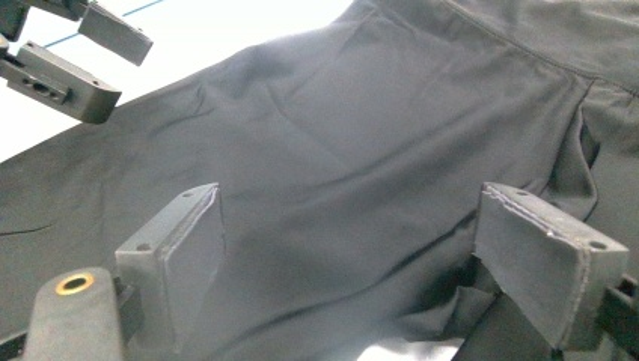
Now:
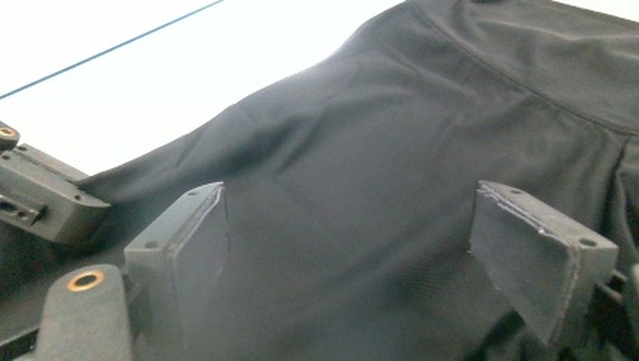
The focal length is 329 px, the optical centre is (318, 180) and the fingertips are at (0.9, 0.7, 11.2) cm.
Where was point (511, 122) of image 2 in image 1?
[493, 70]
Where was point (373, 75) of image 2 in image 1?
[371, 33]
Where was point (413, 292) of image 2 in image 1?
[399, 194]
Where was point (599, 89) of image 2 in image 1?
[573, 43]
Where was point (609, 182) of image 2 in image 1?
[572, 115]
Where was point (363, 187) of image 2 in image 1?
[359, 119]
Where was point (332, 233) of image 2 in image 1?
[331, 152]
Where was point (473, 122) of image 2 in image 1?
[460, 70]
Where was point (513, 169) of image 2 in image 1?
[491, 105]
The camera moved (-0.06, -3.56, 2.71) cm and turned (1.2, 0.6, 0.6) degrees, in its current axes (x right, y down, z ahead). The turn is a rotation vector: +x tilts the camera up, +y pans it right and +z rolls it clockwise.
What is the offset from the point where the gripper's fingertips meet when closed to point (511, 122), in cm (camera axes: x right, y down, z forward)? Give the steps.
Same point in image 1: (493, 70)
Lens distortion: small
Without the rotation = (493, 70) rotated by (-1.2, -0.6, -0.6) degrees = (486, 76)
Disparity in y = 76 - 122 = -46 px
Pixels from centre = 76 - 180 = -104 px
Depth = (focal length * move down - pixels from centre * move ahead) / disparity = (329 * (-3.56) - (-104) * 2.71) / (-46) = (-1171.24 - (-281.84)) / (-46) = -889.4 / (-46) = 19.3 cm
Right of the camera = (x - centre x) * depth / focal length = (511 - 318) * 19.3 / 329 = 11.3 cm
Down from the camera = (y - centre y) * depth / focal length = (122 - 180) * 19.3 / 329 = -3.4 cm
From the fingertips = (right, down, depth) - fingertips = (11.3, -3.4, 19.3) - (0.9, 0.7, 11.2) = (10.4, -4.1, 8.1) cm
If I closed now, would that point be between the fingertips? no
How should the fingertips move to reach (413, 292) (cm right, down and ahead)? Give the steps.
Same point in image 1: (399, 194)
Lens distortion: small
Without the rotation = (399, 194) rotated by (-1.2, -0.6, -0.6) degrees = (396, 200)
Disparity in y = 200 - 292 = -92 px
Pixels from centre = 200 - 180 = 20 px
Depth = (focal length * move down - pixels from centre * move ahead) / disparity = (329 * (-3.56) - 20 * 2.71) / (-92) = (-1171.24 - 54.2) / (-92) = -1225.44 / (-92) = 13.3 cm
Right of the camera = (x - centre x) * depth / focal length = (413 - 318) * 13.3 / 329 = 3.8 cm
Down from the camera = (y - centre y) * depth / focal length = (292 - 180) * 13.3 / 329 = 4.5 cm
From the fingertips = (right, down, depth) - fingertips = (3.8, 4.5, 13.3) - (0.9, 0.7, 11.2) = (2.9, 3.8, 2.1) cm
If I closed now, would that point be between the fingertips? no
